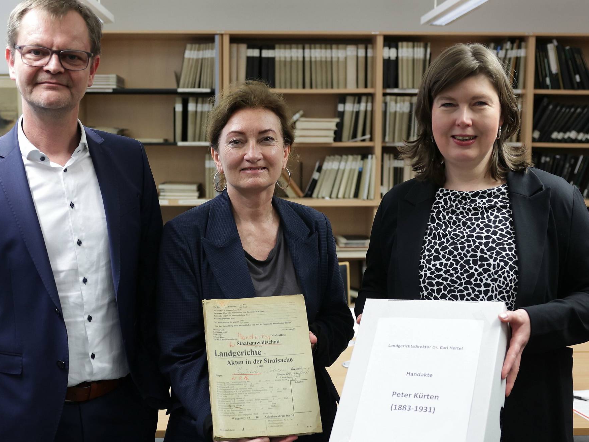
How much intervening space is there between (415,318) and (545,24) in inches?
194

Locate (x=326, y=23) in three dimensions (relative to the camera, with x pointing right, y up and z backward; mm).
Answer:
(290, 1797, -5091)

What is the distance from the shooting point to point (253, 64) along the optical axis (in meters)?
4.72

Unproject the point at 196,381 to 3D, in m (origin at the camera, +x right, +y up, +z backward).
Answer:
(-0.24, -0.40, -1.38)

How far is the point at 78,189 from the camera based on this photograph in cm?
150

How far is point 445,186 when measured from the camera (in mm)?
1607

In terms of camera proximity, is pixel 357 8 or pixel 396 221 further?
pixel 357 8

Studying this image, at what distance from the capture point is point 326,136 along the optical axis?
4770 millimetres

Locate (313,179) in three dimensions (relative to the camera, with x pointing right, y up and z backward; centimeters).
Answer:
(17, 37, -491)

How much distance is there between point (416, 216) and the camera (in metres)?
1.56

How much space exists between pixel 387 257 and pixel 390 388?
582 mm

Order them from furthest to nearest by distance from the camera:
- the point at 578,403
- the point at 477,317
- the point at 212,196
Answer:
the point at 212,196 > the point at 578,403 > the point at 477,317

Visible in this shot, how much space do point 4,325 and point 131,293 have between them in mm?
322

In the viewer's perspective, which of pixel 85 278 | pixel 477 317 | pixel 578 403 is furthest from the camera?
pixel 578 403

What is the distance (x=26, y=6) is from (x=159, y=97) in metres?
3.64

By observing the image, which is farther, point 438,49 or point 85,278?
point 438,49

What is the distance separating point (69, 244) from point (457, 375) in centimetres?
101

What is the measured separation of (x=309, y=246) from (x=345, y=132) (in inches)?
134

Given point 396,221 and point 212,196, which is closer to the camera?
point 396,221

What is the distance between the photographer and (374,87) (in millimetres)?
4779

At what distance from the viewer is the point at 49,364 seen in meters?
1.40

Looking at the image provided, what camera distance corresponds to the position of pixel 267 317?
1339 millimetres

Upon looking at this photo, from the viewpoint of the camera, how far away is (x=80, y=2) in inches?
60.2
